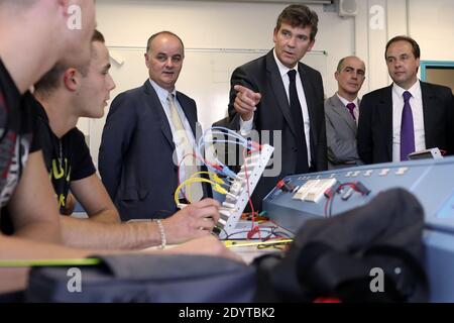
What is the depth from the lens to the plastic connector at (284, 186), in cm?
161.8
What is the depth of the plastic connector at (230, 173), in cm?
138.6
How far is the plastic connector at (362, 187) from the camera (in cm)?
93.0
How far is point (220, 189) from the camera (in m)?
1.387
